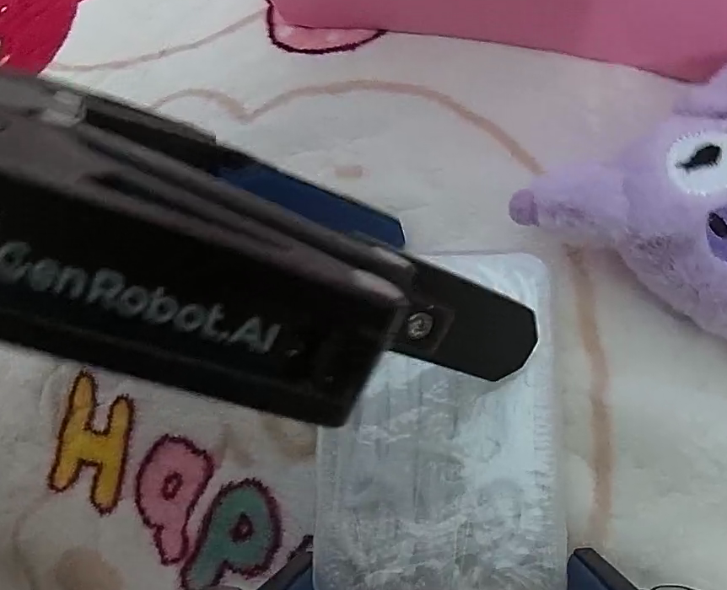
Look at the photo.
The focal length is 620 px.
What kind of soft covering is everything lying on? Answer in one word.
Blanket
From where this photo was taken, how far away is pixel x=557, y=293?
Roughly 16.9 cm.
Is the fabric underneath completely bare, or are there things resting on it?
There are things resting on it.
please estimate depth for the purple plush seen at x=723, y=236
Roughly 13.6 cm.
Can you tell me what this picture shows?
A black robotic gripper arm reaches over a clear plastic item on a cream fabric with colourful lettering, with a purple plush toy to the right and something pink at the top.
